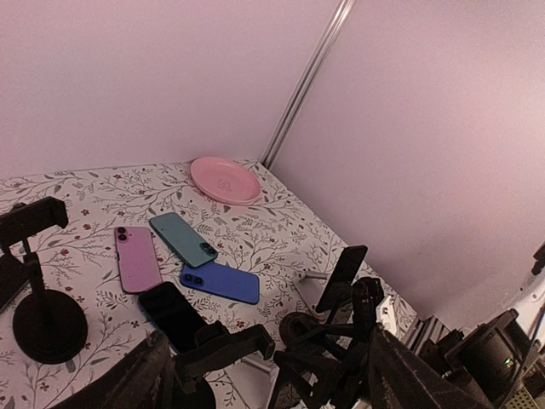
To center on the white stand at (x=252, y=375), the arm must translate left.
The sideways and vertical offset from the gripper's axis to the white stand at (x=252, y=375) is 2.7 centimeters left and 31.6 centimeters down.
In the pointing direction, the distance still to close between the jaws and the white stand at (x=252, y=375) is 17.2 centimeters.
